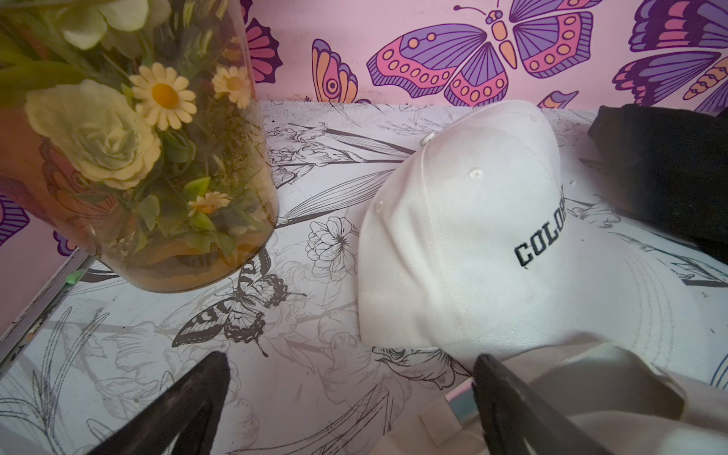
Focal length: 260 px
How much left-right adjustment before the fingers are lined up with the cream baseball cap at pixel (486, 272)?
8.1 cm right.
please estimate depth for the cream baseball cap
Approx. 15.3 cm.
